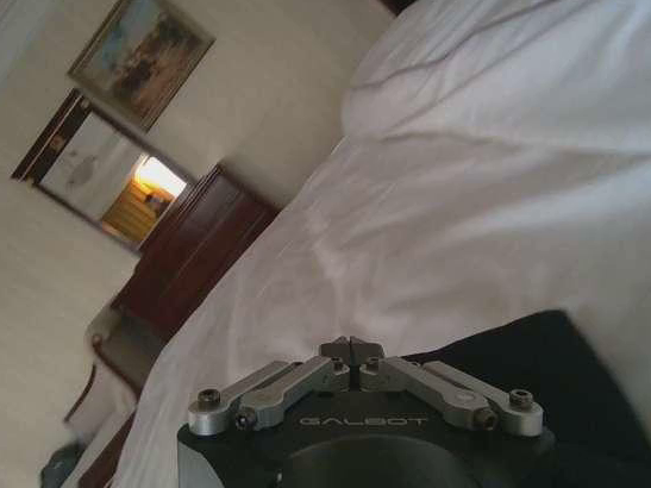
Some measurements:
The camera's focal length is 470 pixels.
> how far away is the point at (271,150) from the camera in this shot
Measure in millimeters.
3417 millimeters
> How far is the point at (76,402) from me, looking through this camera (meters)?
3.554 meters
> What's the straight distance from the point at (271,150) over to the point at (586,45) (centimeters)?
313.5 centimeters
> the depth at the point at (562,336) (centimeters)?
29.9 centimeters
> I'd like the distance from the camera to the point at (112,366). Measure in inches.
110.8 inches
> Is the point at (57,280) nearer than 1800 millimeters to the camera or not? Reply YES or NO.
NO
